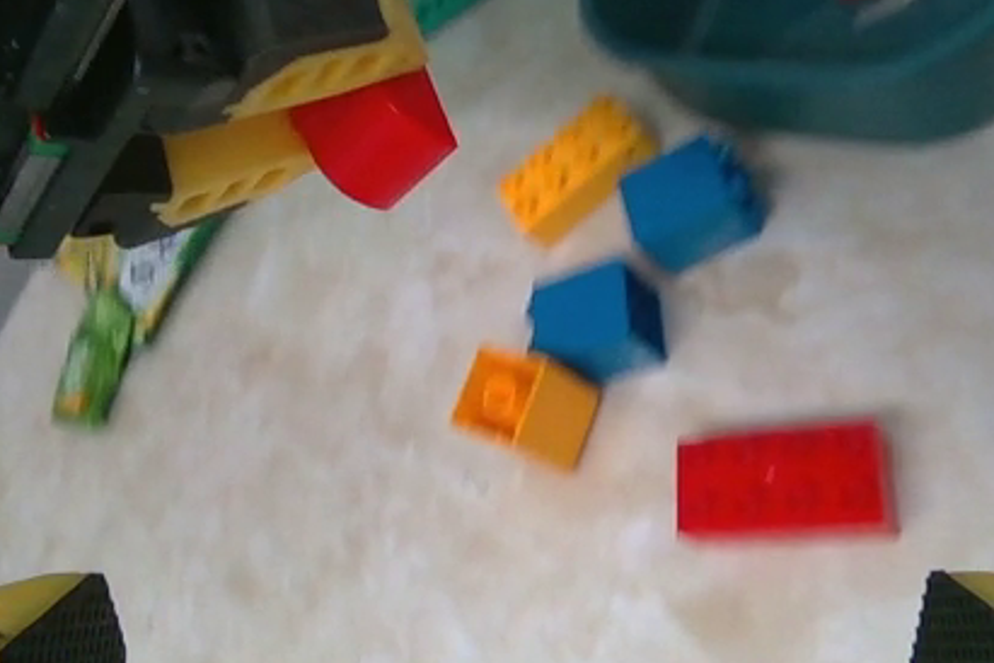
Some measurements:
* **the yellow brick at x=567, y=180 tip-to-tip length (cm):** 6.3
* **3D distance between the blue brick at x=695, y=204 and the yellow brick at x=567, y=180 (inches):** 2.8
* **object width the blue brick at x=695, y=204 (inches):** 1.8
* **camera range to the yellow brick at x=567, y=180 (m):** 0.388
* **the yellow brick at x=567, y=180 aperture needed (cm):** 3.4
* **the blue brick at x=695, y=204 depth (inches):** 13.1
